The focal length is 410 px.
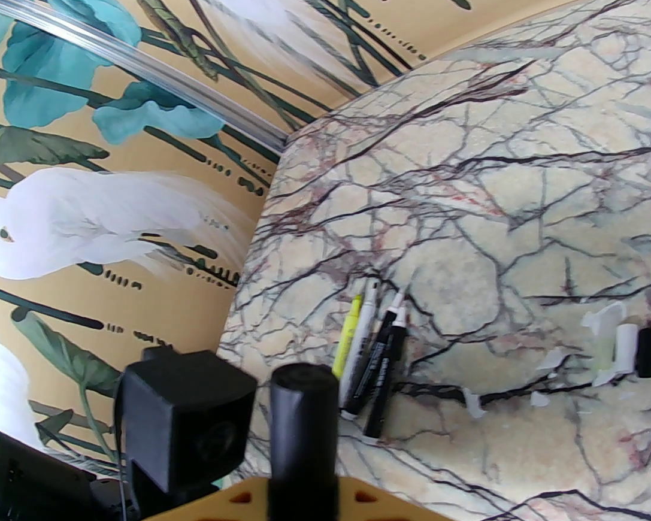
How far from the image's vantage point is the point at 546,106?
1.077ft

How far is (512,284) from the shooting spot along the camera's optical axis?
0.989 ft

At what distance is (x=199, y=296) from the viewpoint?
2.421ft

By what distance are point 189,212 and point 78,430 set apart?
46.8 centimetres

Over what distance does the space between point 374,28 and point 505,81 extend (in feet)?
0.75

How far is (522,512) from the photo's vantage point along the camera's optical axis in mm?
210

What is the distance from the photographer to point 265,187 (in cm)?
84.6

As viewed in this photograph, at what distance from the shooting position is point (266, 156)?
85.2 centimetres

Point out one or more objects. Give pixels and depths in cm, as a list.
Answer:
- yellow highlighter (348,338): 40.9 cm

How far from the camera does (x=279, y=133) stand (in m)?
0.84

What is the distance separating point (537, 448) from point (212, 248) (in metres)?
0.67

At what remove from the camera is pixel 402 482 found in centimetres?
30.0

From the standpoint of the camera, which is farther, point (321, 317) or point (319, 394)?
point (321, 317)

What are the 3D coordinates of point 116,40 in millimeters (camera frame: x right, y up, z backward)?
(-405, 438, -619)

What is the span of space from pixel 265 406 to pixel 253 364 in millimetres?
77

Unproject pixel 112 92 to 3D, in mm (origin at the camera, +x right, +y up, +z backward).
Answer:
(-409, 330, -651)

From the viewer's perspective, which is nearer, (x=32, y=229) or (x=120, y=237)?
(x=32, y=229)

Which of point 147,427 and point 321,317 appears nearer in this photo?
point 147,427
